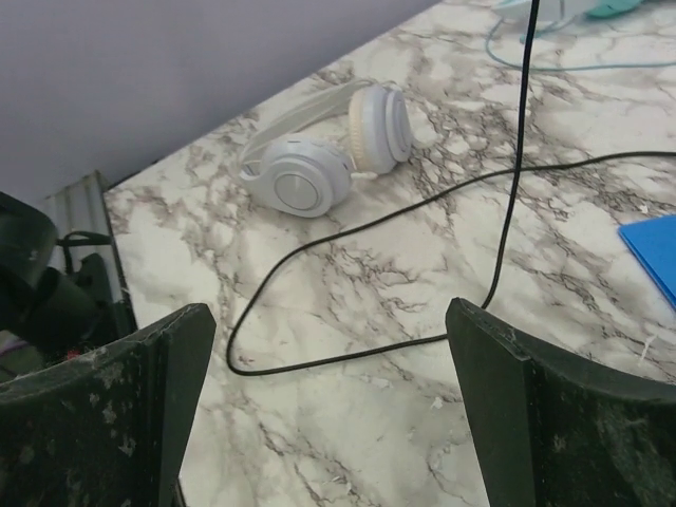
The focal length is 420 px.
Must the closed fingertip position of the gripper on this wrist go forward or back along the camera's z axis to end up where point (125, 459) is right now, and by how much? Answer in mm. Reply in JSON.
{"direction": "back", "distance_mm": 58}

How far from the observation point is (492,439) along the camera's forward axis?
10.5cm

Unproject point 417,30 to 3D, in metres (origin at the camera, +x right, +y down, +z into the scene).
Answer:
(0.113, -0.336, 0.609)

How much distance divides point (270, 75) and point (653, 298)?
1.869 feet

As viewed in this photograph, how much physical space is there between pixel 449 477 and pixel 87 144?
1.984 feet

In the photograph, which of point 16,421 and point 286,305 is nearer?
point 16,421

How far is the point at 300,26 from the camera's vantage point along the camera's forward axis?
61.4cm

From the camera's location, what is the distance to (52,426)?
0.07m

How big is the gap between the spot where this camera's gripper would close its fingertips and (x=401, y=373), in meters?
0.16

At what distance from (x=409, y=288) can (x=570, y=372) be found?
254 mm

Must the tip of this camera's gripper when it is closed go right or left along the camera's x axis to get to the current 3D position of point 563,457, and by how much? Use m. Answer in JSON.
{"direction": "right", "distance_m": 0.044}

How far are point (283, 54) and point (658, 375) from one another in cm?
60.4

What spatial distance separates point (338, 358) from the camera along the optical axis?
0.31 m

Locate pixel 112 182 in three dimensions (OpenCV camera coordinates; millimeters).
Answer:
(-345, -112, 620)

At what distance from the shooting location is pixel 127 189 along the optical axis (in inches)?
21.61

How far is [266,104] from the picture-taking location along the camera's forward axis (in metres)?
0.59

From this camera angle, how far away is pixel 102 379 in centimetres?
8.3

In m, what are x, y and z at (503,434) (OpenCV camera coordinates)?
(0.039, 0.042, 0.098)

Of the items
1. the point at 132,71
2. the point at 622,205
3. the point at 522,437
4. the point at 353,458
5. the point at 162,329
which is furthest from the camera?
the point at 132,71

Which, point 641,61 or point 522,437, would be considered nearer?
point 522,437

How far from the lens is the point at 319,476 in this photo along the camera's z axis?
10.37 inches

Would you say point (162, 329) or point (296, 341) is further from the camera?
point (296, 341)

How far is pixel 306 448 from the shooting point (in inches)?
10.89

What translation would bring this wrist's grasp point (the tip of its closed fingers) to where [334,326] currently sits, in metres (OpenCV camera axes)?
(0.000, 0.037, 0.181)

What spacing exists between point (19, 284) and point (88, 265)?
147 mm

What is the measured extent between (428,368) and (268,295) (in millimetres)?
155

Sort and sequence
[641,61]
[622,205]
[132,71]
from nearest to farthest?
[622,205]
[641,61]
[132,71]
